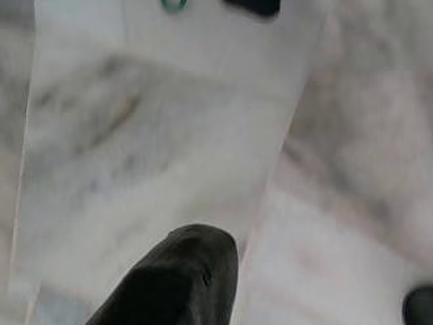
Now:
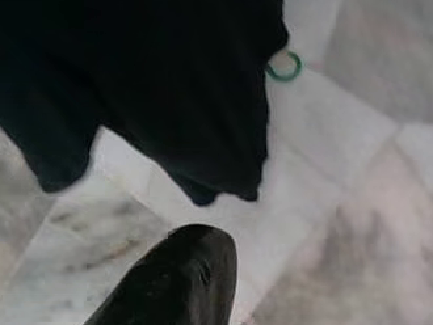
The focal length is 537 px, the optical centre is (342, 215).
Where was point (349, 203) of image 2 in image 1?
out of view
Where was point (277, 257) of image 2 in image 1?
[295, 65]
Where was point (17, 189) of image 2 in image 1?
out of view
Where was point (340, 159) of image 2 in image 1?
out of view
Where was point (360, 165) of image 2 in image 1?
out of view
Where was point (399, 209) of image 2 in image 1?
out of view
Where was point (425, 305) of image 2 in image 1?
out of view
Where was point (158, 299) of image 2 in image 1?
on the gripper
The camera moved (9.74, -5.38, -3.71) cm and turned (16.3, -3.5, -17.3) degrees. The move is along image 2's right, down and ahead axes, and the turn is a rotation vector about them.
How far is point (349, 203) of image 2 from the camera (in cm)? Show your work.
Match in image 1: out of view, so can't triangulate
Estimated depth ≈ 72.1 cm
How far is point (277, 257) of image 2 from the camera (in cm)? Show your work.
Match in image 1: (295, 65)
Lens distortion: small
Corrected for the turn = (295, 65) rotated by (-16.3, 3.5, 17.3) degrees = (351, 217)
Disparity in x = 351 - 277 = 74 px
Pixels from centre = 351 - 342 = 9 px
Depth = (focal length × move right - pixels from centre × move ahead) / disparity = (537 × 9.74 - 9 × (-3.71)) / 74 = (5230.38 - (-33.39)) / 74 = 5263.77 / 74 = 71.1 cm
